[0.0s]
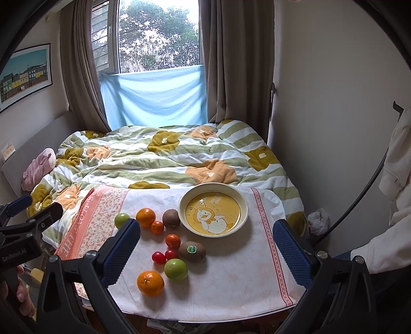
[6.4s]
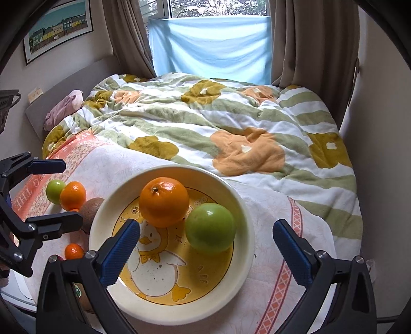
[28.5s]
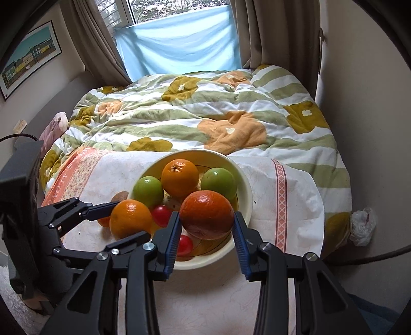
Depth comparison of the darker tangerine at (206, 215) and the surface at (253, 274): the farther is the darker tangerine at (206, 215).
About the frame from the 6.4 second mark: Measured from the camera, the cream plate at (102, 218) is 17.5 cm away.
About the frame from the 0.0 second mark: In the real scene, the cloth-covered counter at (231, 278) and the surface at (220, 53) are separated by 136.5 cm, point to point.
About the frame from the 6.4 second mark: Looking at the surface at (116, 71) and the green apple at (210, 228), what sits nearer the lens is the green apple at (210, 228).
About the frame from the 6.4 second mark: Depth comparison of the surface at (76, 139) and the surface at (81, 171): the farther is the surface at (76, 139).
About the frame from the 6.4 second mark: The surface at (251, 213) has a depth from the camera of 20.1 cm.
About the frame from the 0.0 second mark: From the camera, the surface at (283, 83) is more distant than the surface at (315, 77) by 38.5 cm.
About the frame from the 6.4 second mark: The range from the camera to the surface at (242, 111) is 61.6 cm.
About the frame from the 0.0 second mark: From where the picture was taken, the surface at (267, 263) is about 32.5 cm away.
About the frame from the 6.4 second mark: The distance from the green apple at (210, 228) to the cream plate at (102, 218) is 15.0 cm.
